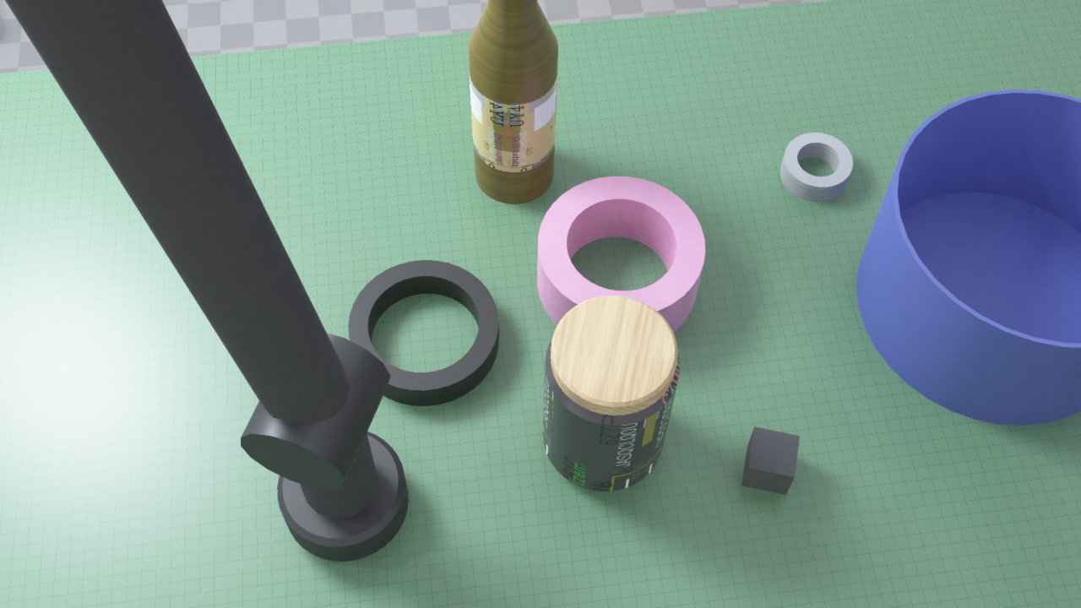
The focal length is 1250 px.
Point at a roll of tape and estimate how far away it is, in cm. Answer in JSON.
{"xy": [823, 152], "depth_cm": 95.4}
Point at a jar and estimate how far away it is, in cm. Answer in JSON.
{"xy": [609, 392], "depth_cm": 71.7}
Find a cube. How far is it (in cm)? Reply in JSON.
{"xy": [770, 460], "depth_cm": 80.2}
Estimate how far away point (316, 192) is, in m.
0.941
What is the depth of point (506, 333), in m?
0.881
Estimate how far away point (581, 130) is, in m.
0.974
